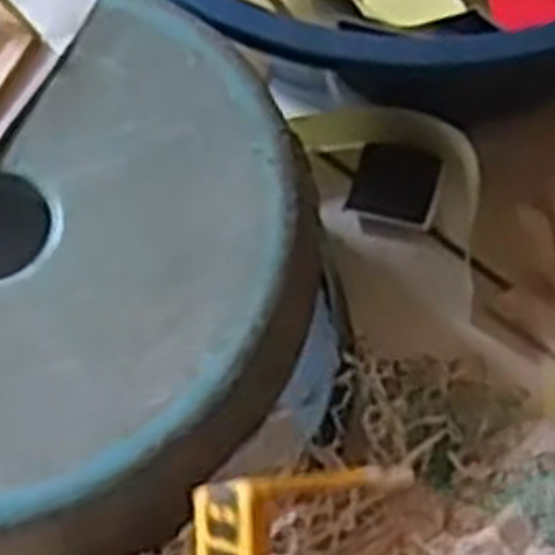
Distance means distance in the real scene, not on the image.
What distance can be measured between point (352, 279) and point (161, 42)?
180 millimetres

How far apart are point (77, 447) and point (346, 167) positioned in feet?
0.857

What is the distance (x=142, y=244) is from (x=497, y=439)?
179mm

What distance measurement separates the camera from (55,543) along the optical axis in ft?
1.522

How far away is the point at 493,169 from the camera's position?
611mm

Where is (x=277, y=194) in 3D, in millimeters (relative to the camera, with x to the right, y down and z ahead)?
(0, -30, 475)

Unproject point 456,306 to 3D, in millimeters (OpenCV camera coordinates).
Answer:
(85, 14, 621)

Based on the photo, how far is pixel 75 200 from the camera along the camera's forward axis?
0.492 meters

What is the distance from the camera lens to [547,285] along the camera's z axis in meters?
0.618

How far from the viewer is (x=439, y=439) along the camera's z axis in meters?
0.546

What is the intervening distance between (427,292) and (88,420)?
0.741ft

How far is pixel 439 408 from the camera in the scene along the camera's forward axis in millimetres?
559

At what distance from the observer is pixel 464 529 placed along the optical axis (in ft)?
1.679

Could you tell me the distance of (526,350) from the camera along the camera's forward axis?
61.5cm

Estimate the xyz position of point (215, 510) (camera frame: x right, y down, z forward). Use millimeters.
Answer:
(-15, 56, 329)

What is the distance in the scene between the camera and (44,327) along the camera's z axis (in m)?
0.473

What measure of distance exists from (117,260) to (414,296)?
19.5 centimetres
